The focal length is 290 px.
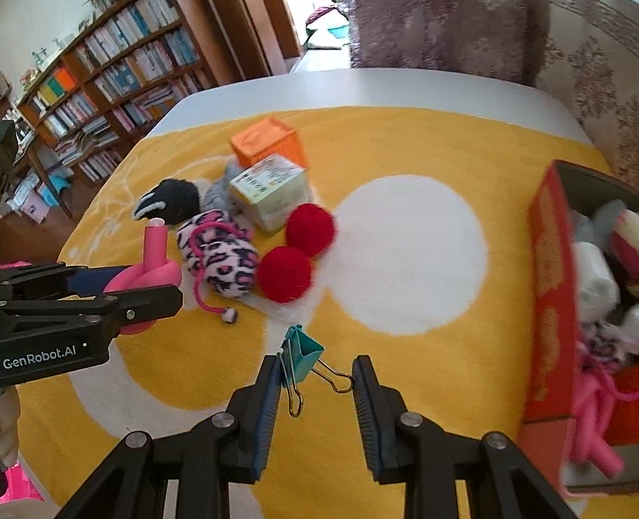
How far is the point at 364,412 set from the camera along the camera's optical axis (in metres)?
0.08

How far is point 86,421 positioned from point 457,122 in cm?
52.6

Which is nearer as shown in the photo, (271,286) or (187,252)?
(271,286)

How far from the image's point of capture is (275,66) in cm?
133.6

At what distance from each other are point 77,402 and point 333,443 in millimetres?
264

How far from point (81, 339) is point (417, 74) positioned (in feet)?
1.76

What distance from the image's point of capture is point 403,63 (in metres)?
0.46

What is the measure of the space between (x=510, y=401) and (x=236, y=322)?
0.21 m

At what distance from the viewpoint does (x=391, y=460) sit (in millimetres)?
61

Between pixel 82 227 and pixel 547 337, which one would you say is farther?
pixel 82 227

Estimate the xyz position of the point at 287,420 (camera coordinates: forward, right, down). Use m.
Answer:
(0.167, -0.021, 0.104)

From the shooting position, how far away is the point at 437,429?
0.219ft

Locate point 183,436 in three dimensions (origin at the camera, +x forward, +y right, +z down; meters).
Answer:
(0.069, -0.041, 0.052)

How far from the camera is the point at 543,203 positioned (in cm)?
18.3

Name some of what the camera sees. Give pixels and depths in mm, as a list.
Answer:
- teal binder clip (304, 350): 125 mm
- red box (551, 297): 147 mm
- leopard-print pouch (221, 259): 204 mm

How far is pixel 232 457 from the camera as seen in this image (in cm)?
6.2

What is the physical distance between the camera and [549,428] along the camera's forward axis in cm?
9.9

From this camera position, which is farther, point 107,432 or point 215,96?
point 215,96
